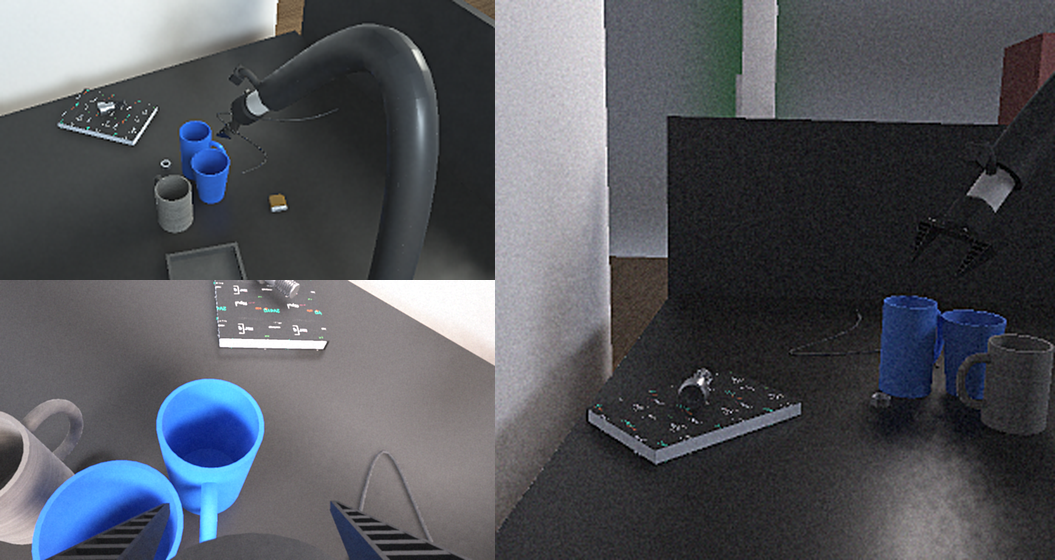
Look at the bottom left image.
i need the depth for the book near column 268, row 316
Reply in plain English. Answer: The book near column 268, row 316 sits about 375 mm away.
which of the surface at column 315, row 338 and the mug near column 211, row 441 does the camera see from farther away
Reply in plain English. Answer: I think the surface at column 315, row 338.
Depth reading at the surface at column 230, row 508? Reply in plain English. Answer: Depth: 273 mm.
Compared with the surface at column 411, row 345, is the cup near column 105, row 506 farther from the camera? Answer yes or no. Answer: no
How far is the surface at column 294, row 527 to the mug near column 211, row 441? Reply in plain English. Answer: Close to 108 mm.
Give me the range from the camera to the surface at column 150, row 377. Reply in plain English. Answer: That's 328 mm.
Need to know if the surface at column 5, row 393 is further from the camera than the surface at column 303, row 288. Answer yes or no. Answer: no
